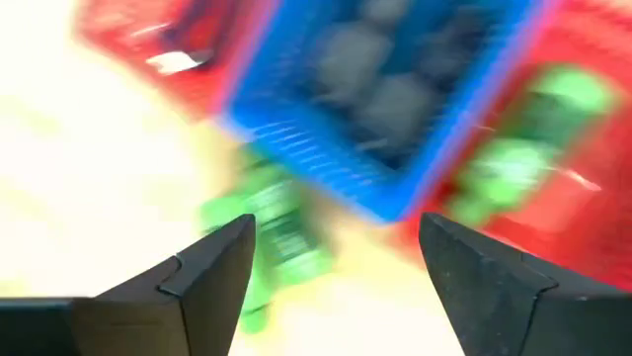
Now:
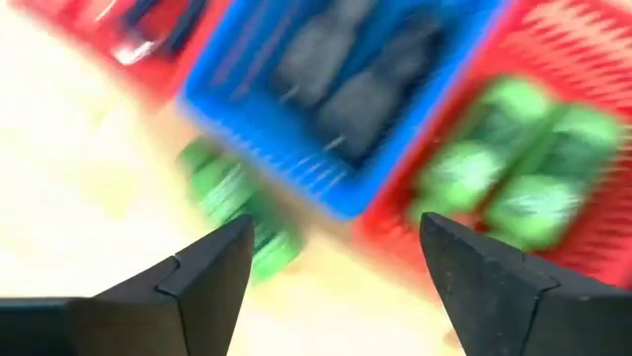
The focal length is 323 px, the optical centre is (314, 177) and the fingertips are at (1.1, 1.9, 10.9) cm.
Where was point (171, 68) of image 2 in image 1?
[209, 79]
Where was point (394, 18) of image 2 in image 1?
[433, 17]
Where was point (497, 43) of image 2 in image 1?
[550, 30]
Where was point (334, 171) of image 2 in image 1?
[371, 172]
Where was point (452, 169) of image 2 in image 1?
[495, 165]
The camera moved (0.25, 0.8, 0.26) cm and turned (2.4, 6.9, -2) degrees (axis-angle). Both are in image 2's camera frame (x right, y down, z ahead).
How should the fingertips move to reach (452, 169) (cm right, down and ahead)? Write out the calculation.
Match in image 1: (495, 165)
Lens distortion: small
With the camera's turn undone = (495, 165) rotated by (-2.4, -6.9, 2) degrees = (447, 184)
Disparity in y = 184 − 169 = 15 px
Pixels from centre = 184 − 177 = 7 px
Depth = (focal length × move down − pixels from centre × move ahead) / disparity = (323 × 0.8 − 7 × 0.26) / 15 = (258.4 − 1.82) / 15 = 256.58 / 15 = 17.1 cm
Right of the camera = (x − centre x) × depth / focal length = (452 − 314) × 17.1 / 323 = 7.3 cm
Down from the camera = (y − centre y) × depth / focal length = (169 − 177) × 17.1 / 323 = -0.4 cm
Offset = (right, down, depth) − fingertips = (7.3, -0.4, 17.1) − (1.1, 1.9, 10.9) = (6.2, -2.3, 6.2) cm
Would closing now pinch that exact spot? no
